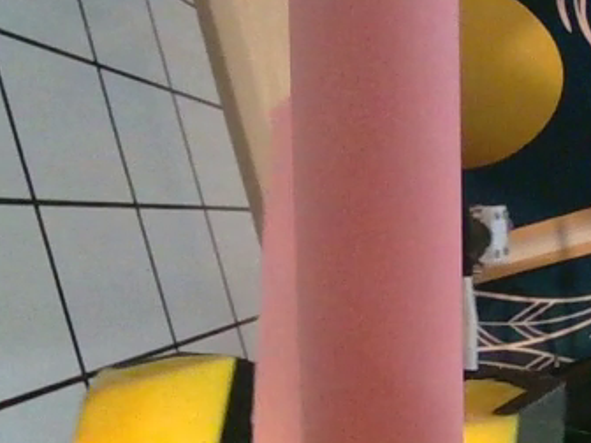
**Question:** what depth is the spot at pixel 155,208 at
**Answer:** Around 522 mm.

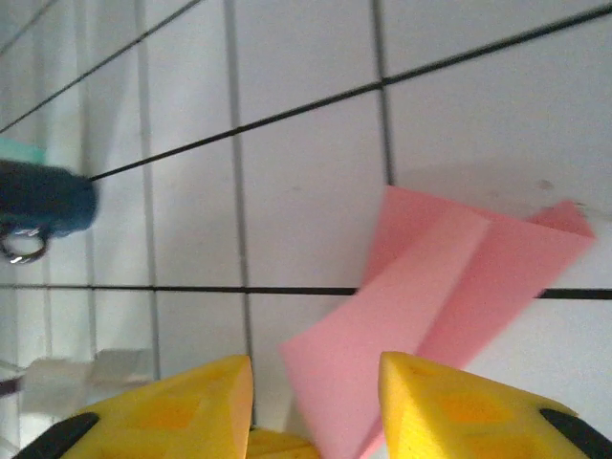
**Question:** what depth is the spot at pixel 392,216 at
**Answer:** Around 179 mm.

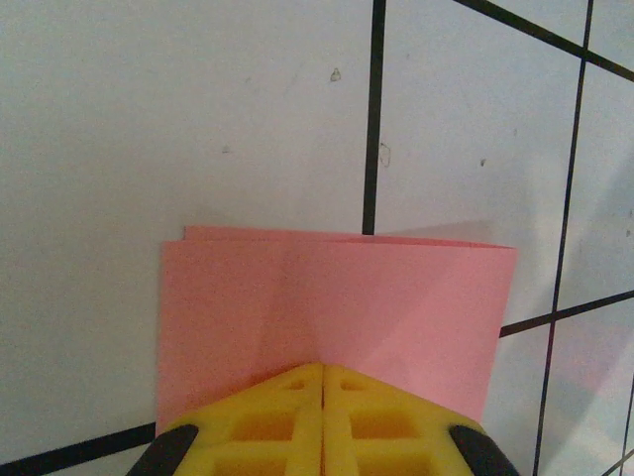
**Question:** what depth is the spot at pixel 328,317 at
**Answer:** Around 91 mm.

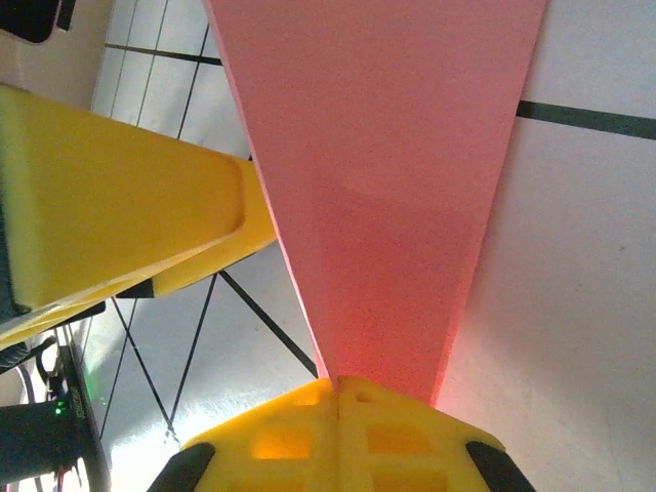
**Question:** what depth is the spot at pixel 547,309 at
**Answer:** Around 92 mm.

